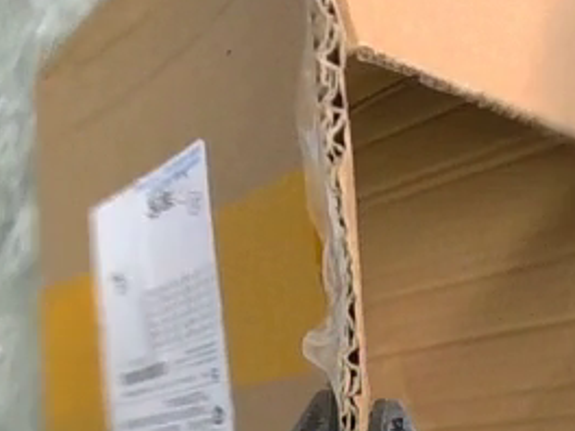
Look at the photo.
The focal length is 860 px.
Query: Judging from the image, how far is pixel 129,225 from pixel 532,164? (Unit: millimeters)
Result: I'd say 148 mm.
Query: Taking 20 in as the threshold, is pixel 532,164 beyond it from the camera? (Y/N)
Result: N
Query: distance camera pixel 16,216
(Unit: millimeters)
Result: Maybe 378 mm.
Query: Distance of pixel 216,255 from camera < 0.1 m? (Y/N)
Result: N
